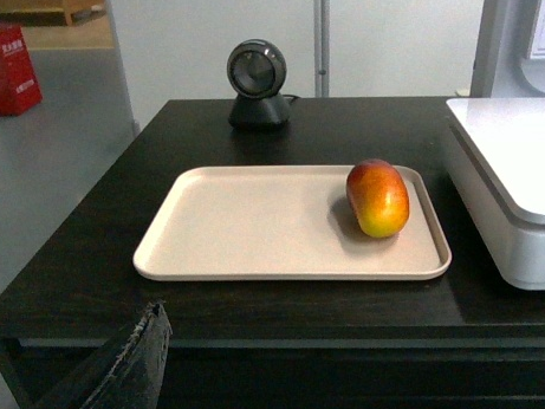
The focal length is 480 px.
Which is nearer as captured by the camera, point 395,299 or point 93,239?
point 395,299

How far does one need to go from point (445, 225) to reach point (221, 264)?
23.5 cm

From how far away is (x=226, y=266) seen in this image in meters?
0.461

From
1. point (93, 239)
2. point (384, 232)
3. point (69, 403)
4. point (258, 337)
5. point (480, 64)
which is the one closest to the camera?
point (69, 403)

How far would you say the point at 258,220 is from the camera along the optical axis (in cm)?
53.1

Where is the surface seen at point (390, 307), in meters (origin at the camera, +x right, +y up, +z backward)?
(0.101, -0.088, -0.397)

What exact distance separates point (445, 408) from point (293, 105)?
585 millimetres

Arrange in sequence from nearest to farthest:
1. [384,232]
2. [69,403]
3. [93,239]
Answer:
1. [69,403]
2. [384,232]
3. [93,239]

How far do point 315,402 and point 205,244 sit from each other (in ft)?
0.623

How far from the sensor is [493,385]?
1.272 ft

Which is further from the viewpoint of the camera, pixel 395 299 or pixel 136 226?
pixel 136 226

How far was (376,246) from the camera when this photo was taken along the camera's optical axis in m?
0.469

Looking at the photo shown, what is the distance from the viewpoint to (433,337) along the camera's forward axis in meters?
0.376

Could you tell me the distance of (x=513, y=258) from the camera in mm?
376

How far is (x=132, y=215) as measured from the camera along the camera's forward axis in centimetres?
55.9

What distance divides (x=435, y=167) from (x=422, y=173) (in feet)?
0.086

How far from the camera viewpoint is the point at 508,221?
0.375 meters

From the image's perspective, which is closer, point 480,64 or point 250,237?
point 250,237

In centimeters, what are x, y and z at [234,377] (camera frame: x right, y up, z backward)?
(-3.2, -14.9, -41.1)

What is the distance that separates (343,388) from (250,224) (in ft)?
0.662

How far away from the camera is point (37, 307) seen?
0.432m

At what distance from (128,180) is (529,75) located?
0.555 metres

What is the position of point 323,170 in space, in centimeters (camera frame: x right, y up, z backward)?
(6.6, 4.3, -61.0)
